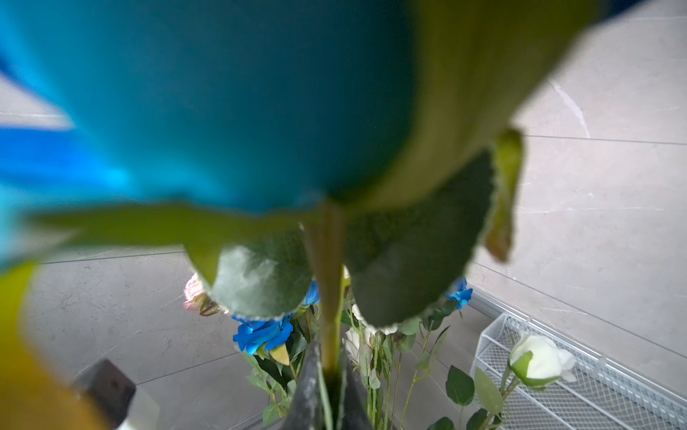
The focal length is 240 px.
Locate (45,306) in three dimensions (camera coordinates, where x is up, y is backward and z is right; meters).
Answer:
(-0.124, -0.350, -0.416)

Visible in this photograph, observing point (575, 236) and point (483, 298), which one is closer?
point (575, 236)

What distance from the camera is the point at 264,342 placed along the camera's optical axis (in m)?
0.23

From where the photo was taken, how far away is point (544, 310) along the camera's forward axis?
1.420 ft

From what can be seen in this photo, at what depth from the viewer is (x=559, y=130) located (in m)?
0.41

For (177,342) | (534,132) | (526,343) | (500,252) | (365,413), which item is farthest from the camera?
(177,342)

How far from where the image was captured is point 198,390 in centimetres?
53.5

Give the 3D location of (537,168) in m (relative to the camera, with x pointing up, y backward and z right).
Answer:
(0.080, -0.436, 0.378)

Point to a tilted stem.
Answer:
[327, 279]

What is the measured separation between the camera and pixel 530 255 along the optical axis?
44.8cm

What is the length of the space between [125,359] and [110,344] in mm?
42

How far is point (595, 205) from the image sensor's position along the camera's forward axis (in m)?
0.38

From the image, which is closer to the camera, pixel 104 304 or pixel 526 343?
pixel 526 343

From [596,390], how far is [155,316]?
2.430 ft

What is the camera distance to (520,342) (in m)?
0.31

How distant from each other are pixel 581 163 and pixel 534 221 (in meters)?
0.11

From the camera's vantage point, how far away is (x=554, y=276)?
421mm

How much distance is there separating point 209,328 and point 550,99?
0.77 m
